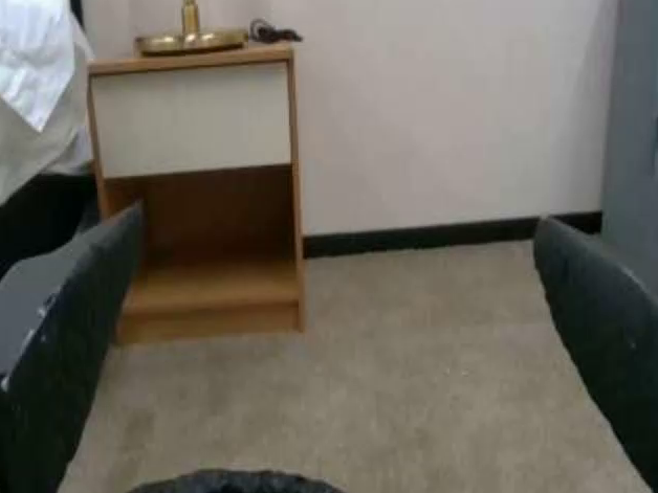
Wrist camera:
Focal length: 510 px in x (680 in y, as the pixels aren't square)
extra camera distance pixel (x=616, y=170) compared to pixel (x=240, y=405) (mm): 441
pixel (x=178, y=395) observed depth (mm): 907
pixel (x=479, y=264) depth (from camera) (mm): 1312
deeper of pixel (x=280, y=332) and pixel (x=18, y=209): pixel (x=280, y=332)
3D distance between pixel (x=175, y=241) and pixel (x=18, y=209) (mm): 559
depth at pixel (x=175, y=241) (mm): 1301
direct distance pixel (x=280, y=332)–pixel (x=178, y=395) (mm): 249
